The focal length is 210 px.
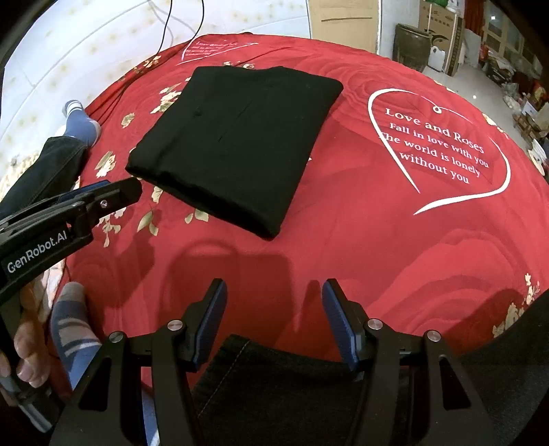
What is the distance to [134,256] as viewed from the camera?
0.171m

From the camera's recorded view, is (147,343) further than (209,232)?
No

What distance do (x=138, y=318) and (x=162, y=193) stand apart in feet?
0.409

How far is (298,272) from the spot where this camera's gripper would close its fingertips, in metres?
0.023

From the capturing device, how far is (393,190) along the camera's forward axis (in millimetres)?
155

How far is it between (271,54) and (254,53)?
0.139 ft

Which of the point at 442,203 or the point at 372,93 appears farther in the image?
the point at 372,93

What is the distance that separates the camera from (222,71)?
0.212 meters

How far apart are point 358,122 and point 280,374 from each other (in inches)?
9.19

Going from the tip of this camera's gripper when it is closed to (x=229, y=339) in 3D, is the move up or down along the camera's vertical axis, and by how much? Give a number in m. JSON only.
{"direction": "down", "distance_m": 0.027}

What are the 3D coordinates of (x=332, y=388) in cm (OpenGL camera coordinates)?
(3.3, -8.8, -9.0)

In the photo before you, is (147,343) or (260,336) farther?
(260,336)

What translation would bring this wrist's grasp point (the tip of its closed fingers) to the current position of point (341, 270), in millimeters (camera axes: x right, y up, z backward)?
(46, 9, -9)

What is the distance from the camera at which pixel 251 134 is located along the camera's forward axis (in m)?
0.165

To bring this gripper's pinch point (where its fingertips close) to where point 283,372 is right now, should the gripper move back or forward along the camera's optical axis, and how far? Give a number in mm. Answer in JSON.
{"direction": "back", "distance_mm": 32}

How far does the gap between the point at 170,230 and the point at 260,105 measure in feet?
0.480

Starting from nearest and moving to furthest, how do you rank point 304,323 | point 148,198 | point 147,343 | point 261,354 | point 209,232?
point 147,343 < point 261,354 < point 304,323 < point 209,232 < point 148,198

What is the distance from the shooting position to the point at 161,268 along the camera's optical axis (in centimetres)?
16.1

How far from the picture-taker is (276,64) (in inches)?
10.77

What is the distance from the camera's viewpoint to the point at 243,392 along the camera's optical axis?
0.092 metres

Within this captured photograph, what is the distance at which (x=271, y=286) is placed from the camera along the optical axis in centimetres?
14.2

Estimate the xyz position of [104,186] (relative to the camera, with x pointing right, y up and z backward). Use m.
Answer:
(-0.101, 0.026, -0.095)

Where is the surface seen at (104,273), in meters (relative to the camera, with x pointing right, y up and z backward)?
(-0.178, -0.046, -0.169)

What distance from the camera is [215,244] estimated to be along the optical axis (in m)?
0.162

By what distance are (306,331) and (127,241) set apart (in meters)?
0.186

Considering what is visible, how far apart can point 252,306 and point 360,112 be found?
226 millimetres

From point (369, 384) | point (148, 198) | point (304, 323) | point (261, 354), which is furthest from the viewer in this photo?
point (148, 198)
